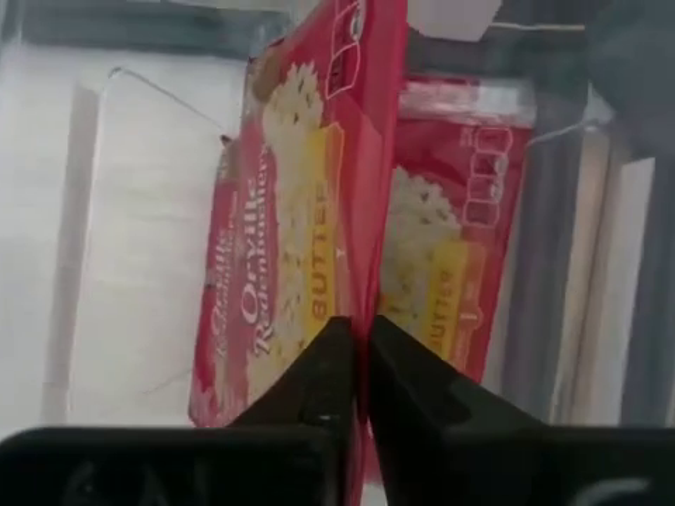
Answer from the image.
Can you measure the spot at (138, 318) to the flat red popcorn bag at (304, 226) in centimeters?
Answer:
Just about 16.5 centimetres.
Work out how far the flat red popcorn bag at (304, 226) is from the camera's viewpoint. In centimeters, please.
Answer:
Somewhere near 12.9 centimetres.
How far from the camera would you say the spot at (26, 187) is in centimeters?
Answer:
25.0 centimetres.
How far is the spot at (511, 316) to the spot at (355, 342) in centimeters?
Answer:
I'd say 17.8 centimetres.
